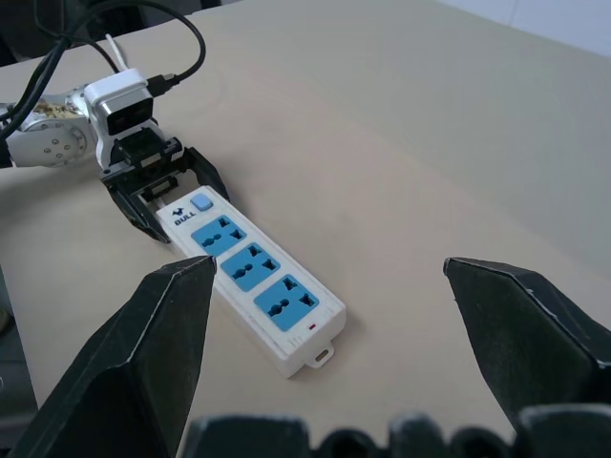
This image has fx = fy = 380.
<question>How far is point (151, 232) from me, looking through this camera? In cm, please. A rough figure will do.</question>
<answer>31</answer>
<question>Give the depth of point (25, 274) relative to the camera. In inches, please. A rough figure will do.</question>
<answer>12</answer>
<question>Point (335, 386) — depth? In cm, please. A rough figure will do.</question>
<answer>25</answer>
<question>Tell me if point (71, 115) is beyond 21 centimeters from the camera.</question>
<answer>yes</answer>
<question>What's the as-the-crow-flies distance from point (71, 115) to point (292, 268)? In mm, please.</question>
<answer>254</answer>
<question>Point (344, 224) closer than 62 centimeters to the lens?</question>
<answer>yes</answer>
